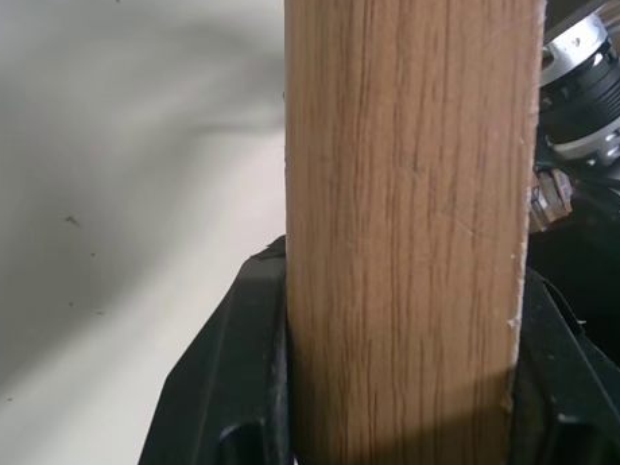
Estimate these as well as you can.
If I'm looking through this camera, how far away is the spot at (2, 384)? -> 7.1 inches.
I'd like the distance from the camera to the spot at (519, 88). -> 2.5 inches.
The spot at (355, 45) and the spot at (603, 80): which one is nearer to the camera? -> The spot at (355, 45).
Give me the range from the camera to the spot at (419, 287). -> 2.6 inches.
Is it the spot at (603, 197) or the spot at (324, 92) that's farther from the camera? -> The spot at (603, 197).
